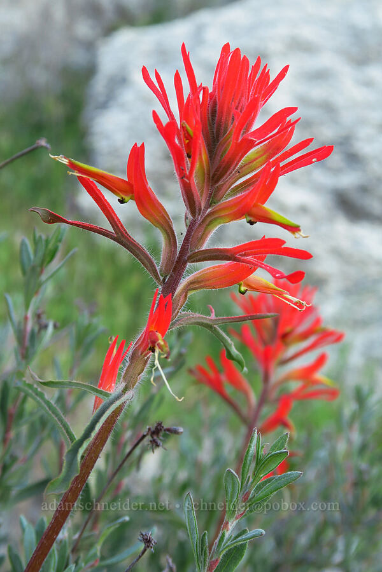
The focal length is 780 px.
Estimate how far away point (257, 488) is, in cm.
22.5
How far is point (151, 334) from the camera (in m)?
0.214
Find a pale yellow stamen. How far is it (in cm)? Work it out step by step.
Pixel: (162, 375)
Edge pixels: (154, 352), (176, 400)
Apparent span = sqrt((176 - 154)**2 + (400 - 352)**2) = 53 px
Physical span ~ 1.5 cm
Depth = focal length * physical span / apparent span = 780 * 1.5 / 53 = 22.1 cm
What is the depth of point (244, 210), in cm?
21.9
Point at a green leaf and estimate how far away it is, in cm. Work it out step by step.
Pixel: (84, 440)
Edge pixels: (49, 493), (123, 386)
Apparent span = sqrt((123 - 49)**2 + (493 - 386)**2) = 130 px
Physical span ~ 3.3 cm
Depth = focal length * physical span / apparent span = 780 * 3.3 / 130 = 19.8 cm
